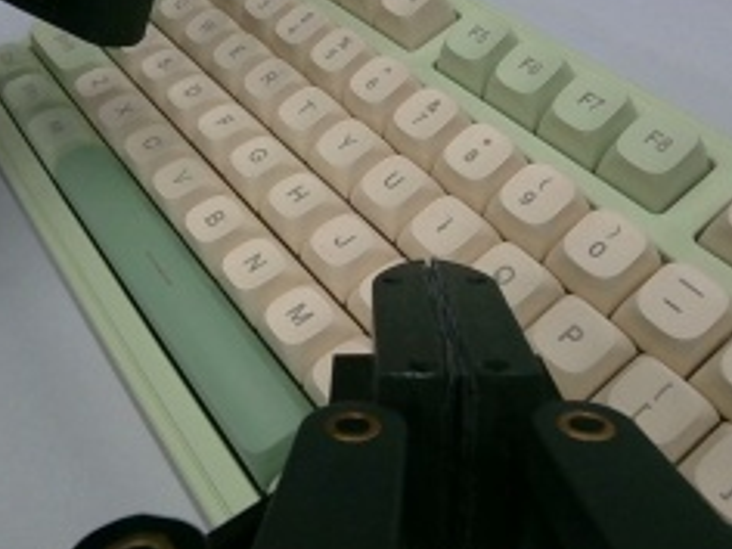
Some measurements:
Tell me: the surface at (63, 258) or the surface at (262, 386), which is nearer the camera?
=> the surface at (262, 386)
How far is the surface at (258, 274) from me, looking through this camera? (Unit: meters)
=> 0.155 m
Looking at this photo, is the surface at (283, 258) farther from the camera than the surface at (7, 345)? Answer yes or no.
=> no
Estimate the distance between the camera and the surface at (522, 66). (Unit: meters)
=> 0.168 m
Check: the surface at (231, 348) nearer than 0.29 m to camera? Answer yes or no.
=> yes
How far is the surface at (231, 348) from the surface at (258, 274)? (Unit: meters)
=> 0.019 m
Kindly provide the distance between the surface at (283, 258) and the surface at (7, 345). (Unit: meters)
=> 0.093 m
